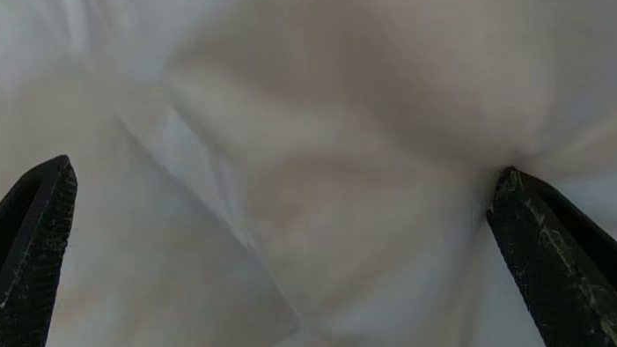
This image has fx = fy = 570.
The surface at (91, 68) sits 5.0 inches from the camera.
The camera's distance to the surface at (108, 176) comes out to 5.0 inches.
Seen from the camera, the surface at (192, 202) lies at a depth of 5.1 inches.
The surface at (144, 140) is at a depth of 4.9 inches.
